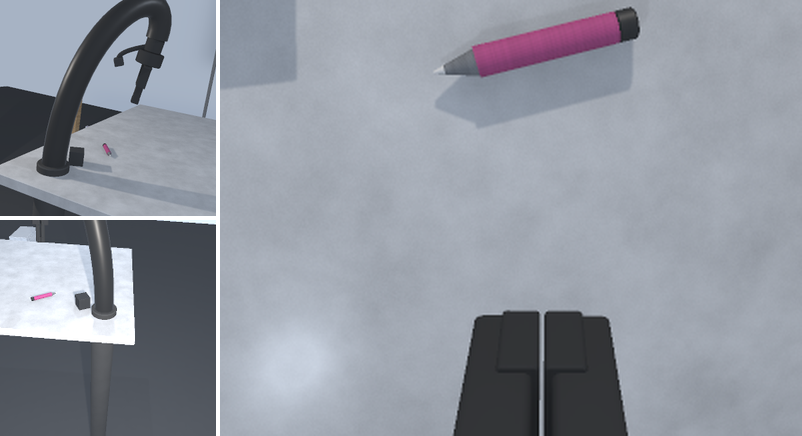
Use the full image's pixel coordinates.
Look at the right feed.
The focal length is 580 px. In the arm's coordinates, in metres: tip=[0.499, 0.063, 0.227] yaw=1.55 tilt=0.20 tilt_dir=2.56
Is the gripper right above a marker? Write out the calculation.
Marker: at (545, 45)
Where the gripper would land: (504, 178)
Error right in the image ≈ 0.018 m
Error up in the image ≈ 0.065 m
Image right, in the arm's axes = (cos(yaw), sin(yaw)) = (cos(1.55), sin(1.55)) = (0.021, 1.000)
Image up, in the arm's axes = (-sin(yaw), cos(yaw)) = (-1.000, 0.021)
Move = error right × image right + error up × image up = 0.018 × (0.021, 1.000) + 0.065 × (-1.000, 0.021) = (-0.065, 0.019) m
New position = tip + move = (0.499, 0.063) + (-0.065, 0.019) = (0.434, 0.082) m
Length of the move = √((-0.065)² + 0.019²) = 0.068 m
Lined up (within 0.02 m)? 0.068 ≥ 0.02, so no
